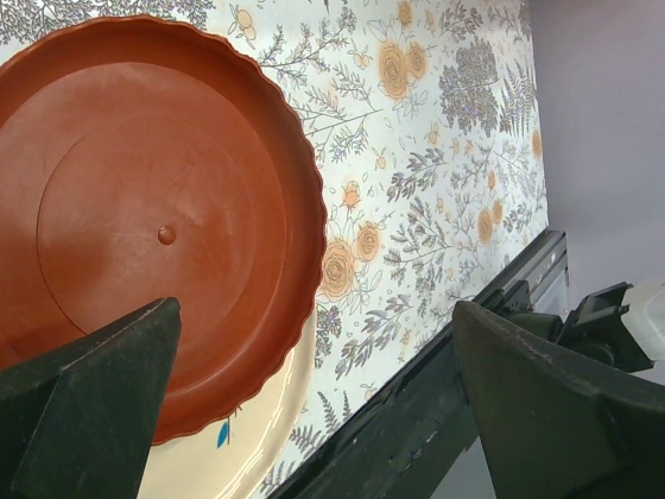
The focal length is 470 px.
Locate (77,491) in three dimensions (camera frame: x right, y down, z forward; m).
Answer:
(-0.049, 0.046, 0.087)

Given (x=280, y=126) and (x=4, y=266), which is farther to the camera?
(x=280, y=126)

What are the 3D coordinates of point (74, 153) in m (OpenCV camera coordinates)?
(-0.099, -0.037, 0.175)

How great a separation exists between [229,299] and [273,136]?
87 mm

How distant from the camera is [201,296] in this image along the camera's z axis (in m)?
0.22

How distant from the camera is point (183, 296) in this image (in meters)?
0.21

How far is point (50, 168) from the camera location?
168 millimetres

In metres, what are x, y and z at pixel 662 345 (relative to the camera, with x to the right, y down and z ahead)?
(0.291, 0.084, 0.414)

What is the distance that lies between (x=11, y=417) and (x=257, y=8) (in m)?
0.26

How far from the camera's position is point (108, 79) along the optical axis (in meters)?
0.18

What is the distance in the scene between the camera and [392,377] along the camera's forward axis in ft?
1.24

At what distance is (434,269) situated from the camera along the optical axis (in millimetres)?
430

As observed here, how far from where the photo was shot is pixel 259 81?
0.22m

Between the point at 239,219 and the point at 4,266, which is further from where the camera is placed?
the point at 239,219

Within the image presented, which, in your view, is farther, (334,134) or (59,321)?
(334,134)

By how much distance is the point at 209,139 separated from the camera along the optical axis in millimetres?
221

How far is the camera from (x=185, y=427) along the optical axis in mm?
204

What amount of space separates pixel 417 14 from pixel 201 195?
29.1 cm

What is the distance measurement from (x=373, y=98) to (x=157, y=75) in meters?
0.19

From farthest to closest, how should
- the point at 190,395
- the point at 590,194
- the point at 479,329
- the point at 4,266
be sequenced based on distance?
the point at 590,194 > the point at 190,395 > the point at 4,266 > the point at 479,329

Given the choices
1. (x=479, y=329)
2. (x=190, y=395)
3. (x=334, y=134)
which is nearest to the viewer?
(x=479, y=329)

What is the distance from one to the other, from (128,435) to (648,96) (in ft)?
2.39

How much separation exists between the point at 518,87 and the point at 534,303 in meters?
0.28
